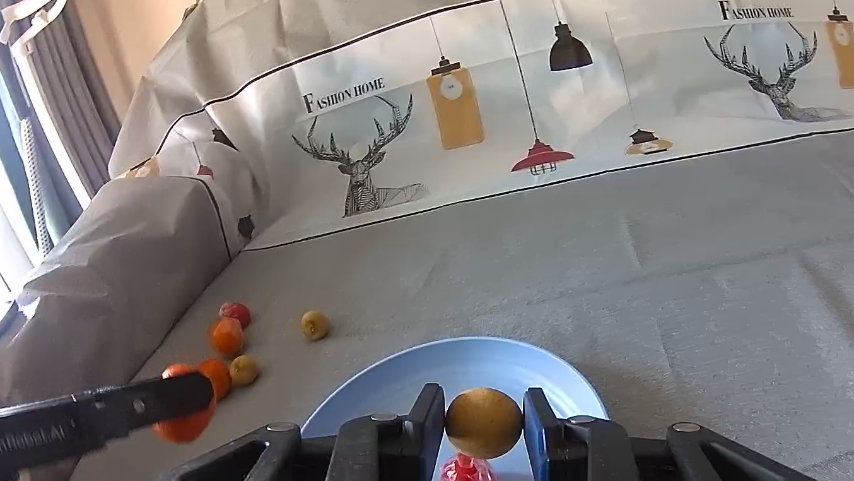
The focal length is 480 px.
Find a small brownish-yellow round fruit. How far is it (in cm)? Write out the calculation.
Location: (483, 416)
Edge pixels: (484, 387), (484, 458)
Size in the image = 458 - 387 = 71 px
Real size ≈ 2.1 cm
Distance = focal length × real size / size in the image = 480 × 2.1 / 71 = 14.2 cm
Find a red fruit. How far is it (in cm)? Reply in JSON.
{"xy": [238, 311], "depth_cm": 45.5}
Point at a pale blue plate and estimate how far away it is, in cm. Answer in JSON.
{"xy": [508, 365], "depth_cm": 30.9}
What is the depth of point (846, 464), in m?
0.188
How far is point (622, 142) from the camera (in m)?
0.569
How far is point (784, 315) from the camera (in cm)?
29.0
